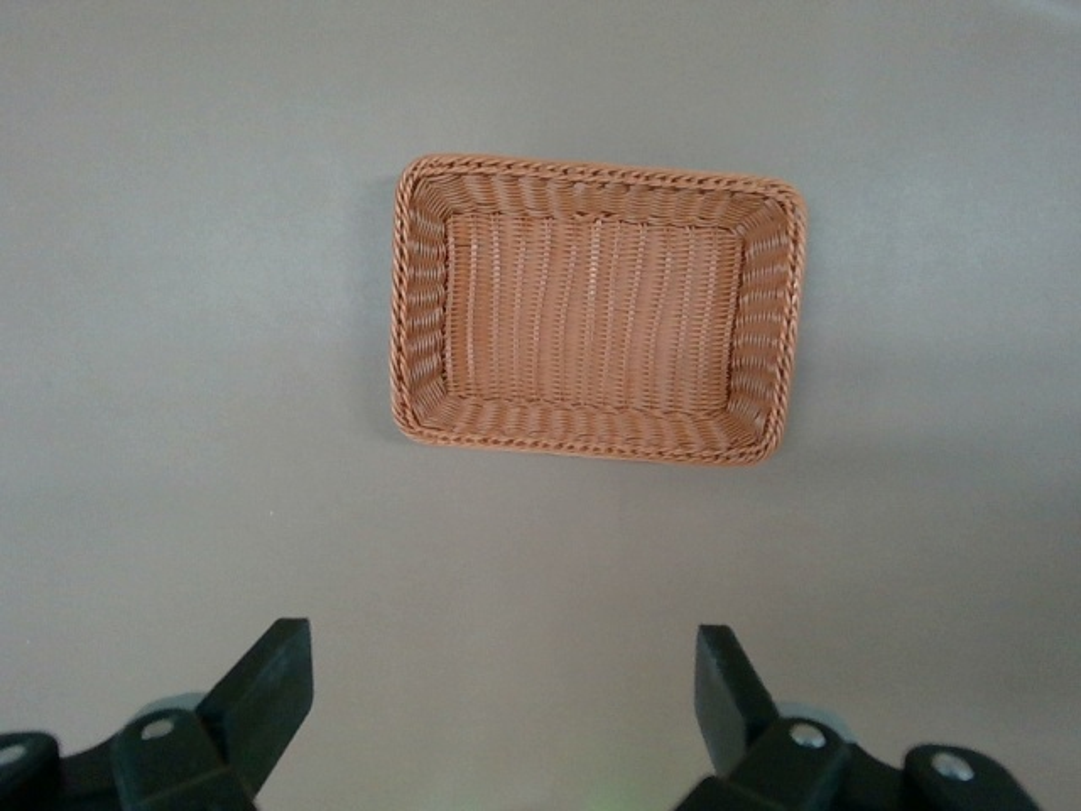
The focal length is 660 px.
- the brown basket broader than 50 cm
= No
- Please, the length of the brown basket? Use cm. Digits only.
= 34.0
